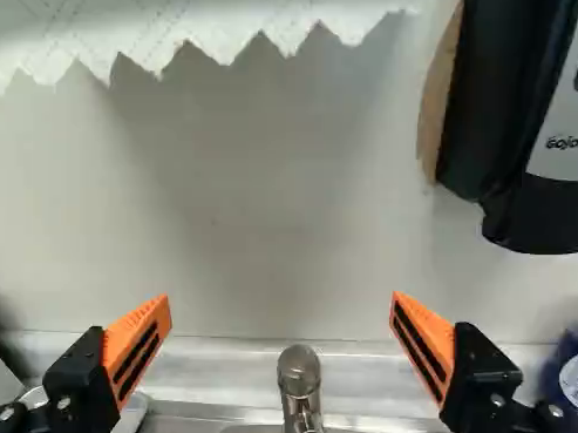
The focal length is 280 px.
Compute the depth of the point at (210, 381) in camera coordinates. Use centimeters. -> 43.4
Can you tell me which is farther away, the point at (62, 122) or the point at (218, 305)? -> point at (218, 305)
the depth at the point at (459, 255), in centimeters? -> 33.4
